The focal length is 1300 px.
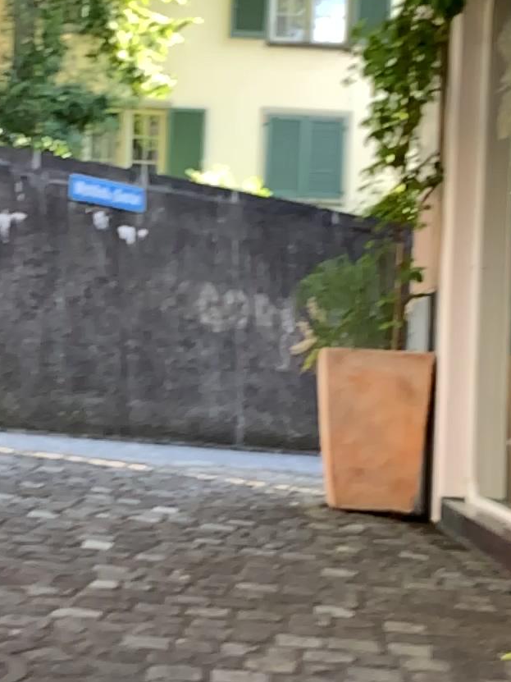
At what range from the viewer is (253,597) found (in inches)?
112

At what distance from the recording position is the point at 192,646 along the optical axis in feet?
7.70

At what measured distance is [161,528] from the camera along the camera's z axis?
3.69 m

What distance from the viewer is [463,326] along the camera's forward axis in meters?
4.98

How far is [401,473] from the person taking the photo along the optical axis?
16.4 feet
